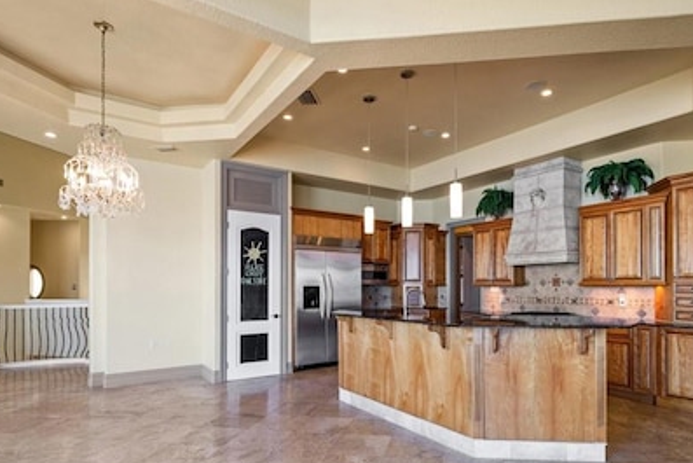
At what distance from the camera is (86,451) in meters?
3.53

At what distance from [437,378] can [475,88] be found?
9.98ft

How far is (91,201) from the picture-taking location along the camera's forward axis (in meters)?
4.21

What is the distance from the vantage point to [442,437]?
3.40 m

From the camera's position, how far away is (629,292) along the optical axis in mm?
4954

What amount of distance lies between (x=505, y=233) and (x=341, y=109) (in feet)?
10.1

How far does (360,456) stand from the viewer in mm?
3172

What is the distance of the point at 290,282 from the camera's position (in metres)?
6.47

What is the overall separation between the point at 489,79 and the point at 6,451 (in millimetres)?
5354

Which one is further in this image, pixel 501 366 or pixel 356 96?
pixel 356 96

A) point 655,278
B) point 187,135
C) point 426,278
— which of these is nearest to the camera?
point 655,278

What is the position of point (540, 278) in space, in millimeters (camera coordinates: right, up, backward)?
(2884, -715, -6023)

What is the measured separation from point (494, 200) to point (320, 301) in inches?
123

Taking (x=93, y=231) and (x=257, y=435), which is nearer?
(x=257, y=435)

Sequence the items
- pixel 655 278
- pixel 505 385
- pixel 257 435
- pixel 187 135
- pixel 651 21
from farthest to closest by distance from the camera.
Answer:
pixel 187 135
pixel 655 278
pixel 257 435
pixel 505 385
pixel 651 21

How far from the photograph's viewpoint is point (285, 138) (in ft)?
21.4

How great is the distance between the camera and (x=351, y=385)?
4634mm

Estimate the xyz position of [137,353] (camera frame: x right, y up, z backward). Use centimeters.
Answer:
(-270, -166, -594)

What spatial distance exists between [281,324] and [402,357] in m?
2.84

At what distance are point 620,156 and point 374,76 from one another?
135 inches

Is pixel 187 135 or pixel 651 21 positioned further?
pixel 187 135

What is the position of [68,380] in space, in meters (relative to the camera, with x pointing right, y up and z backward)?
(-3.77, -2.10, -6.29)

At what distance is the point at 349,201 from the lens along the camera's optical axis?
8137mm
